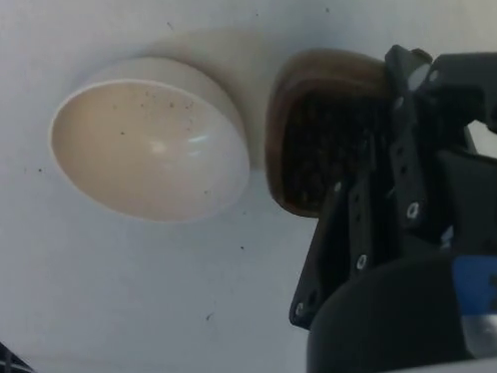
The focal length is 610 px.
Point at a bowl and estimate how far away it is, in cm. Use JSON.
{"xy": [150, 151], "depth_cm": 42.4}
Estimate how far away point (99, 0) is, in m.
0.360
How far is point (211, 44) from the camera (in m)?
0.378
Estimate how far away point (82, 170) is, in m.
0.393
